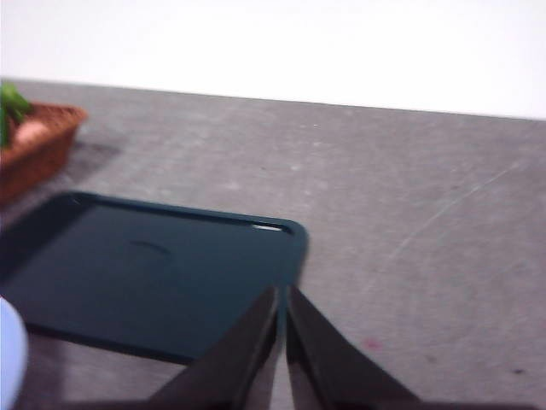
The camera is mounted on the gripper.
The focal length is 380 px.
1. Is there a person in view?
No, nobody is visible.
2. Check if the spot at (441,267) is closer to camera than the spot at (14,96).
Yep.
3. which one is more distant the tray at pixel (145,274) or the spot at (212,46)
The spot at (212,46).
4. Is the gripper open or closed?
It looks closed.
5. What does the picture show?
A dark, empty tray lies on a speckled grey surface, with part of a brown basket and a pale blue rounded object at the left edge and dark gripper fingers at the bottom.
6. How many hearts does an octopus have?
Three hearts.
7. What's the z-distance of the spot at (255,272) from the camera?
310 millimeters.
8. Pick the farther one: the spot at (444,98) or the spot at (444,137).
The spot at (444,98).
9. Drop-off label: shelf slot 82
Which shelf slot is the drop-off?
The drop-off is shelf slot 82.
